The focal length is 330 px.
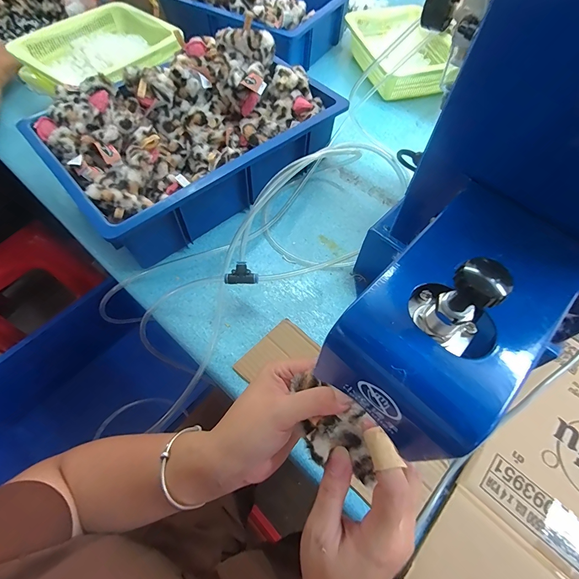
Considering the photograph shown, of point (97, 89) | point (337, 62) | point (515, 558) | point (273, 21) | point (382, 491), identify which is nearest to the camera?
point (382, 491)

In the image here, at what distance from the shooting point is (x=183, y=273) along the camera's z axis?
0.52 meters

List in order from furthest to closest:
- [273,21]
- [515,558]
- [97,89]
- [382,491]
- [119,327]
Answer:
[119,327] > [273,21] > [97,89] > [515,558] > [382,491]

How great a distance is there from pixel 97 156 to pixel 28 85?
465 mm

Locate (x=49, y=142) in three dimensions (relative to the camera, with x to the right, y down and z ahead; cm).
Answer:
(-36.8, -22.5, 50.6)

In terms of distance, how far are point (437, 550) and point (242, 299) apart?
1.220 feet

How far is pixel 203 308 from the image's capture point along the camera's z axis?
492 mm

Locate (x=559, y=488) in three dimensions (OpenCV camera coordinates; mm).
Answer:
(305, 225, 377)

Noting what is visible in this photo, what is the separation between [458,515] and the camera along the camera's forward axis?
1.170 feet

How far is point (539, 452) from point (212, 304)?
45.5cm

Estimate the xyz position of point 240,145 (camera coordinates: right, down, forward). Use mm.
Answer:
(-85, -248, 571)

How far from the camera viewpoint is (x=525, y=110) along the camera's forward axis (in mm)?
394

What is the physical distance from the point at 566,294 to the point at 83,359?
134.9 cm

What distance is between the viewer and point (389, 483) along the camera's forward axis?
0.22 metres

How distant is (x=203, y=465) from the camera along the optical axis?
26.4 centimetres

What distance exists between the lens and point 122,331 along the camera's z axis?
4.068ft

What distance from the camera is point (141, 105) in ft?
1.81

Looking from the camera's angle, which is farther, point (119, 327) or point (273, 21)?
point (119, 327)

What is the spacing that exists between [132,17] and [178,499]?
0.95 meters

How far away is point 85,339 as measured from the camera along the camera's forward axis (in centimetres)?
112.6

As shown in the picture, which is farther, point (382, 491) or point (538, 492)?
point (538, 492)

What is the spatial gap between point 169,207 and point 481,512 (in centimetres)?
51.5

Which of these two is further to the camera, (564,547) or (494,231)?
(564,547)
